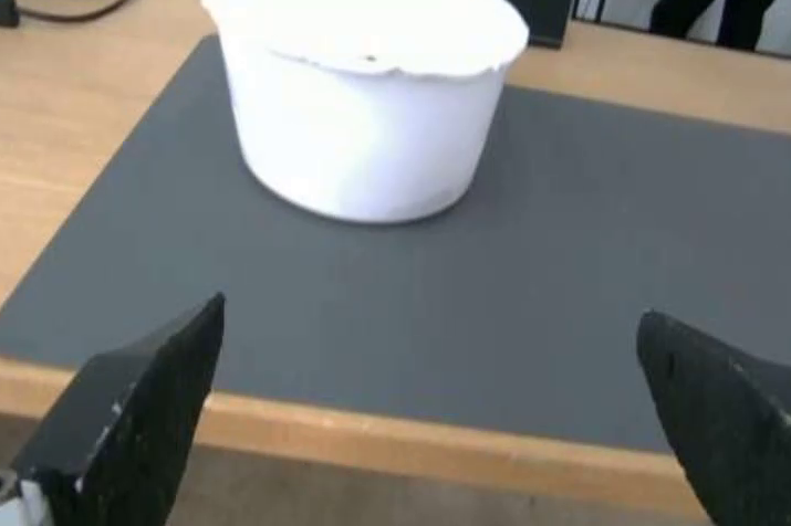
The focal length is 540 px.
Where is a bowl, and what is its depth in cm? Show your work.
Pixel: (365, 96)
Endpoints: (214, 24), (488, 134)
Size in the image = sqrt((488 - 214)^2 + (134 - 24)^2) = 295 px
Physical size: about 18.4 cm
Distance = focal length * physical size / size in the image = 540 * 18.4 / 295 = 33.7 cm
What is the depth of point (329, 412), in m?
0.266
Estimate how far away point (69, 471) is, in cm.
7.7
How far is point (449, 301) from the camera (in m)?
0.332
